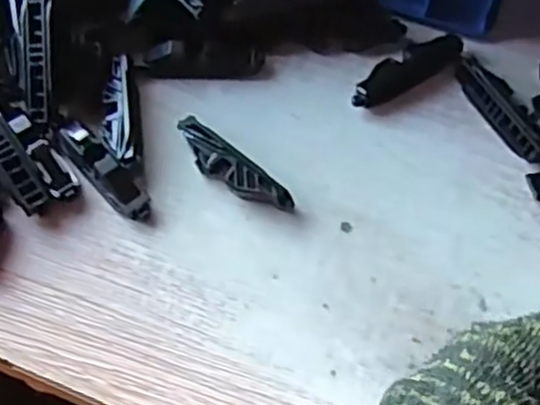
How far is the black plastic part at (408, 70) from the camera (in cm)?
44.1
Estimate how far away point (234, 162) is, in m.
0.398
